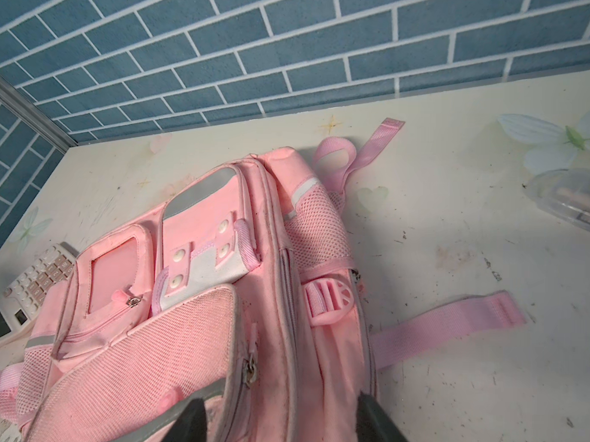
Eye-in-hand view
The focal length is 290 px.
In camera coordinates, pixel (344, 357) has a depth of 207 mm.
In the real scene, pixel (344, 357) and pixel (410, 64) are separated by 364 mm, point to point.
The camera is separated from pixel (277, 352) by 197 mm.
